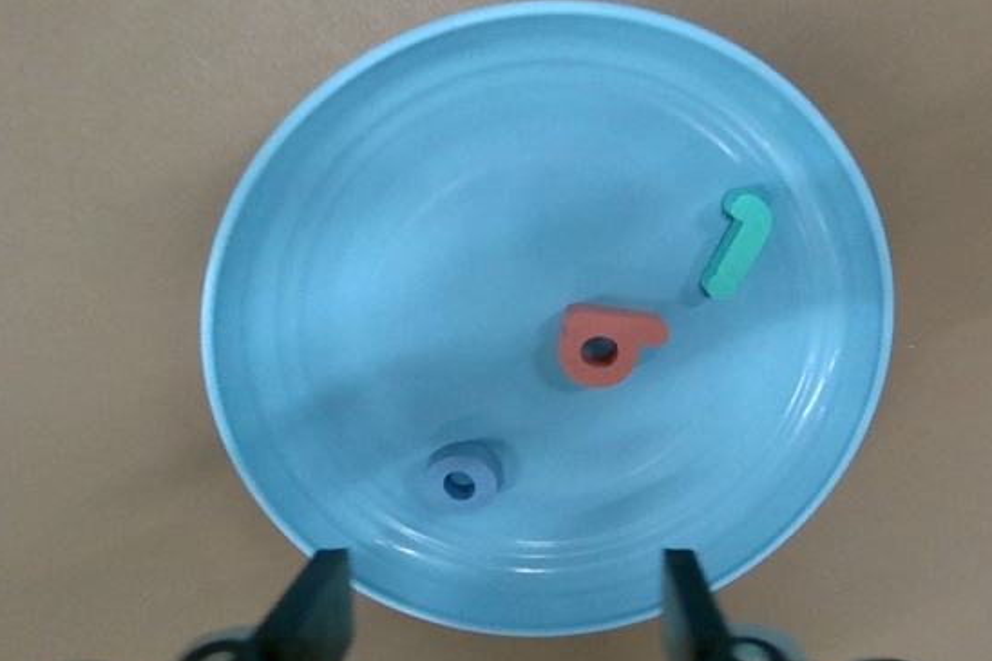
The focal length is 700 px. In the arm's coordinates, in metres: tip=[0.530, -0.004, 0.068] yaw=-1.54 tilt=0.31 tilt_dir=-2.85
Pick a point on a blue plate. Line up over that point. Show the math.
Blue plate: at (522, 160)
Going straight down, the gripper lands at: (500, 426)
Gap right in the picture ≈ 0.010 m
Gap up in the picture ≈ 0.084 m
Picture right, in the arm's axes = (cos(yaw), sin(yaw)) = (cos(-1.54), sin(-1.54)) = (0.031, -1.000)
Picture up, in the arm's axes = (-sin(yaw), cos(yaw)) = (1.000, 0.031)
Move = gap right × picture right + gap up × picture up = 0.010 × (0.031, -1.000) + 0.084 × (1.000, 0.031) = (0.084, -0.007) m
Goal = tip + move = (0.530, -0.004) + (0.084, -0.007) = (0.614, -0.011) m
Distance to move = √(0.084² + (-0.007)²) = 0.084 m
Already lined up (within 0.02 m)? 0.084 ≥ 0.02, so no
